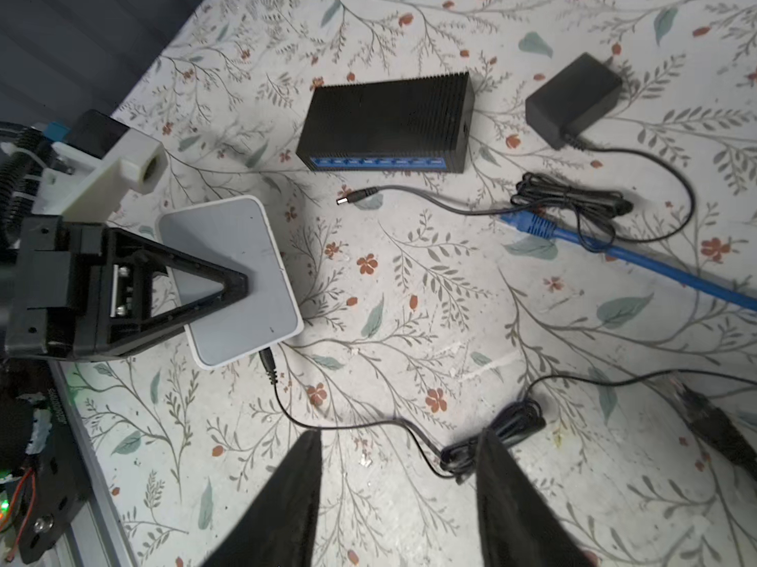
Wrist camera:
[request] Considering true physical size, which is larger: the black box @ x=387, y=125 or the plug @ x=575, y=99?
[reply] the black box
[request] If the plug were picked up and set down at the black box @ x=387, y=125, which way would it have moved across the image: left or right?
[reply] left
